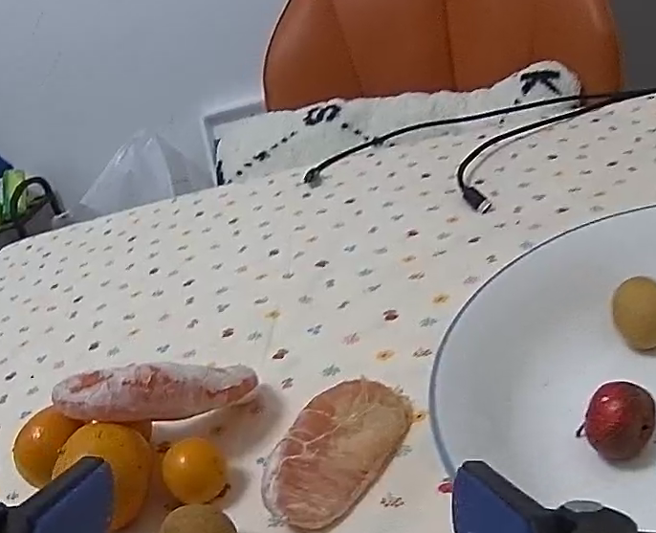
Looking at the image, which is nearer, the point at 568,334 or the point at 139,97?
the point at 568,334

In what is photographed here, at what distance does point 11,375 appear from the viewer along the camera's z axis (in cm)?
39.4

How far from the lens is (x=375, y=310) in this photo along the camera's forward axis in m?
0.352

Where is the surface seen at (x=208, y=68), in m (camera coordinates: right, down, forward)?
(-0.299, -0.508, 1.762)

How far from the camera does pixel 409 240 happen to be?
41.0 centimetres

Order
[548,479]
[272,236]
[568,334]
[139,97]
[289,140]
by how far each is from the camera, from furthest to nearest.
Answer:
[139,97], [289,140], [272,236], [568,334], [548,479]

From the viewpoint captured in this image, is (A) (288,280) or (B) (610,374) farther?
(A) (288,280)

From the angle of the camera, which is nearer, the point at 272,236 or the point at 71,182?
the point at 272,236

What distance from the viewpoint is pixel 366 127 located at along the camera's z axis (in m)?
0.844

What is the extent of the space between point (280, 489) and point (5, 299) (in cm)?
36.0

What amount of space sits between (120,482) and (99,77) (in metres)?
1.735

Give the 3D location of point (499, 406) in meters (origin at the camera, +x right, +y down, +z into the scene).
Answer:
(0.059, 0.047, 0.238)

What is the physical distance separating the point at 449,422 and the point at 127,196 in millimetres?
1550

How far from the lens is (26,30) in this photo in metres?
1.738

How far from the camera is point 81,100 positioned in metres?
1.826

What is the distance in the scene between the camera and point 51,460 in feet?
0.882

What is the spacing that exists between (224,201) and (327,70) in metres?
0.429

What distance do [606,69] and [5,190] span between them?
5.228 feet

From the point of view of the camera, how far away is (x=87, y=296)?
0.469 meters

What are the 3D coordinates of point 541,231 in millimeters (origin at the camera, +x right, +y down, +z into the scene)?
(115, -20, 372)

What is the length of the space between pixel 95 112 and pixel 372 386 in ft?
5.753

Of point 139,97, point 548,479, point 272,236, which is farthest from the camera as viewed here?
point 139,97

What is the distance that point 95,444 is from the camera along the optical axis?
24.9 centimetres
